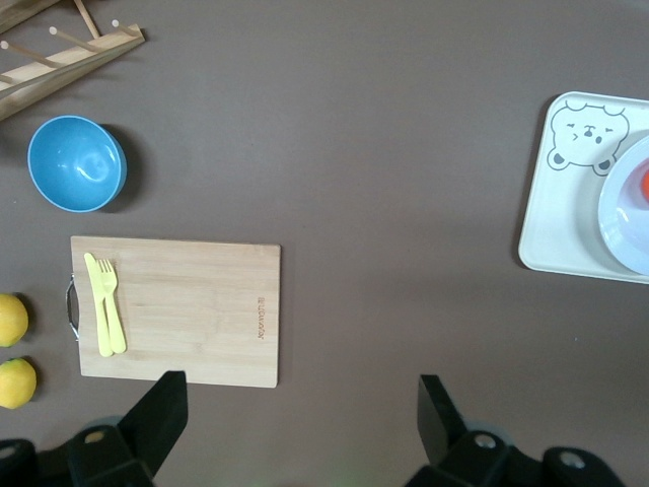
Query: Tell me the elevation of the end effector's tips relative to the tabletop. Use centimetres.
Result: 46cm
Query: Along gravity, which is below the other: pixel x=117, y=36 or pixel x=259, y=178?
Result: pixel x=259, y=178
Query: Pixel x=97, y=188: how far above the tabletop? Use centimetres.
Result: 2cm
